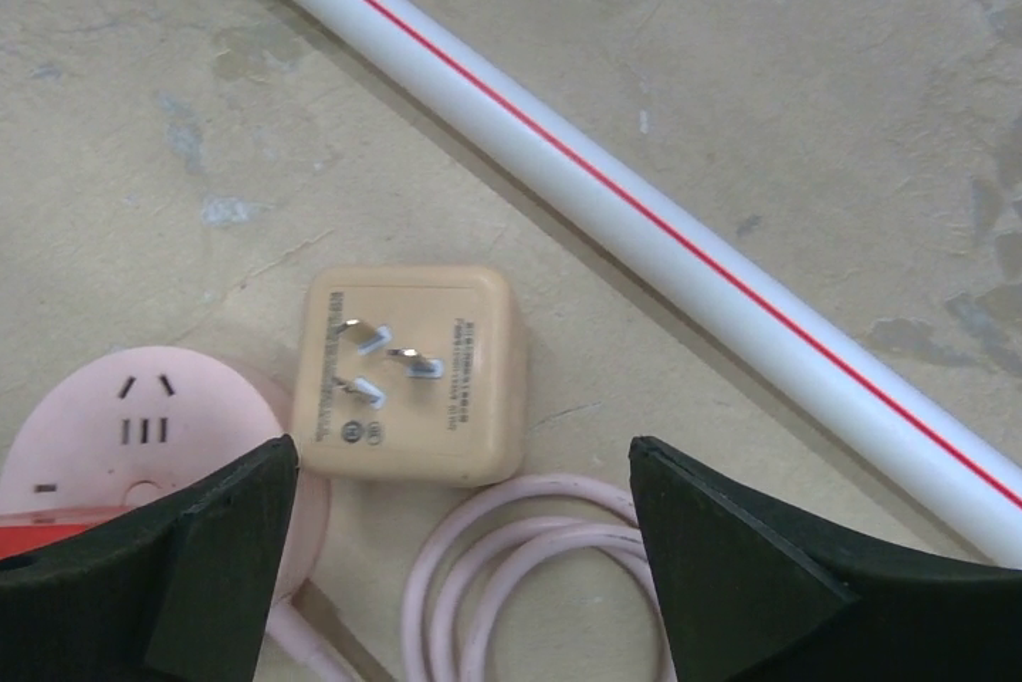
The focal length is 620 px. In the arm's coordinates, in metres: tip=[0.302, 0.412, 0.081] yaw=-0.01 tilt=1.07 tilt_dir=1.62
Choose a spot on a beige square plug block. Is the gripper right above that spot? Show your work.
Beige square plug block: pixel (408, 415)
Going straight down, the gripper lands at: (464, 459)
Error right in the image ≈ -0.014 m
Error up in the image ≈ 0.011 m
Image right, in the arm's axes = (cos(yaw), sin(yaw)) = (cos(-0.01), sin(-0.01)) = (1.000, -0.010)
Image up, in the arm's axes = (-sin(yaw), cos(yaw)) = (0.010, 1.000)
Move = error right · image right + error up · image up = -0.014 · (1.000, -0.010) + 0.011 · (0.010, 1.000) = (-0.014, 0.011) m
Target = tip + move = (0.302, 0.412) + (-0.014, 0.011) = (0.288, 0.423) m
Length of the move = √((-0.014)² + 0.011²) = 0.018 m
Lined up (within 0.02 m)? 0.018 < 0.02, so yes
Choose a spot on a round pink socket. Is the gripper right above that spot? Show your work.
Round pink socket: pixel (156, 412)
Going straight down, the gripper lands at: (464, 459)
Error right in the image ≈ -0.101 m
Error up in the image ≈ 0.018 m
Image right, in the arm's axes = (cos(yaw), sin(yaw)) = (cos(-0.01), sin(-0.01)) = (1.000, -0.010)
Image up, in the arm's axes = (-sin(yaw), cos(yaw)) = (0.010, 1.000)
Move = error right · image right + error up · image up = -0.101 · (1.000, -0.010) + 0.018 · (0.010, 1.000) = (-0.101, 0.019) m
Target = tip + move = (0.302, 0.412) + (-0.101, 0.019) = (0.201, 0.431) m
Length of the move = √((-0.101)² + 0.019²) = 0.103 m
Lined up (within 0.02 m)? 0.103 ≥ 0.02, so no
